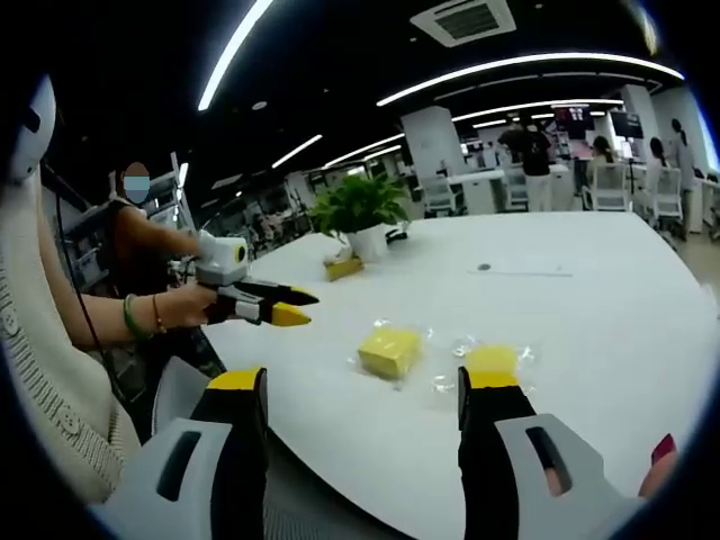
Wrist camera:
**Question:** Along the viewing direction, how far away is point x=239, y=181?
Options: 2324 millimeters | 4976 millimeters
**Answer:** 4976 millimeters

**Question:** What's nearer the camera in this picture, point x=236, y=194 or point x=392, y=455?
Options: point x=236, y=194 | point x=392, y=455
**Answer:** point x=392, y=455

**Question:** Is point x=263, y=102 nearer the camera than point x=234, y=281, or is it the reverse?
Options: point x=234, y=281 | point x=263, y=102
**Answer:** point x=234, y=281

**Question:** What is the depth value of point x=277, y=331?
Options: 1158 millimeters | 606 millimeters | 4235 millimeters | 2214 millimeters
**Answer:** 606 millimeters

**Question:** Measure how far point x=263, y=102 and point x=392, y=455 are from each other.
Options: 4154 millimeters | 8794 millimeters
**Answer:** 4154 millimeters

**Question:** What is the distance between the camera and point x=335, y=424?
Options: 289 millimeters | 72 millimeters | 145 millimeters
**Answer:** 289 millimeters

